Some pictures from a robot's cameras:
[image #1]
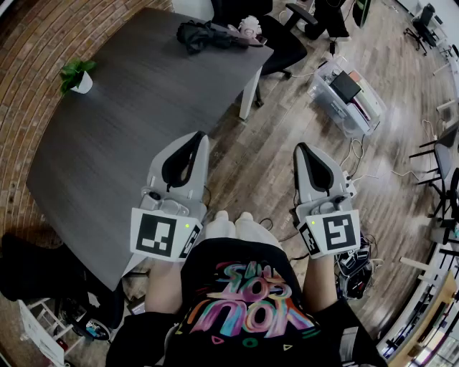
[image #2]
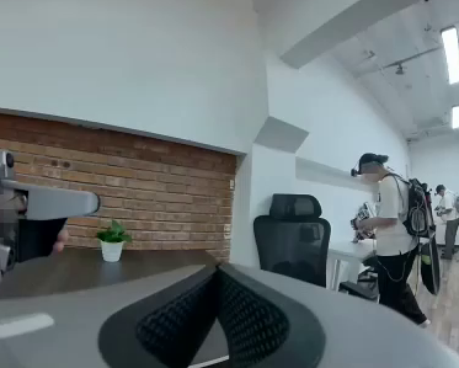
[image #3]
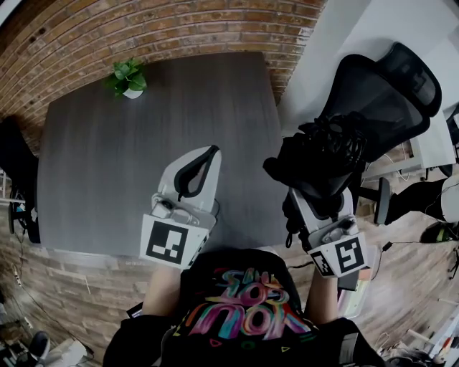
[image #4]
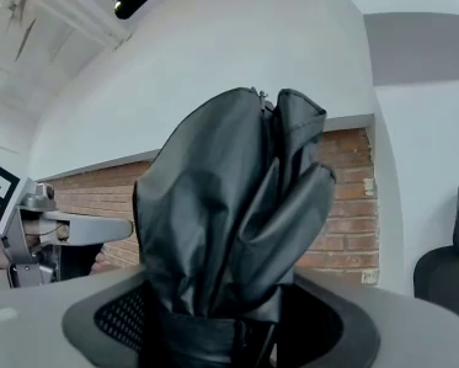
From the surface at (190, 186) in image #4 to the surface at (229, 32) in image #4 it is 103.5 centimetres.
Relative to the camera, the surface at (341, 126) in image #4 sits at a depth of 56.8 centimetres.
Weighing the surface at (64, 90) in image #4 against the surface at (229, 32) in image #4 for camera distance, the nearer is the surface at (229, 32) in image #4.
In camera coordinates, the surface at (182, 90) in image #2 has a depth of 99.1 centimetres.
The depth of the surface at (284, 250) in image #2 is 109.5 centimetres.
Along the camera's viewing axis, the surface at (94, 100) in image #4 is 132.1 centimetres out.
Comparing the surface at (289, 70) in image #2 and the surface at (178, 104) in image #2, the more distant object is the surface at (289, 70) in image #2.
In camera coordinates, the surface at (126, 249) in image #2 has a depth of 93.5 centimetres.
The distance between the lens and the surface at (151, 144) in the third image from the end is 102.9 centimetres.
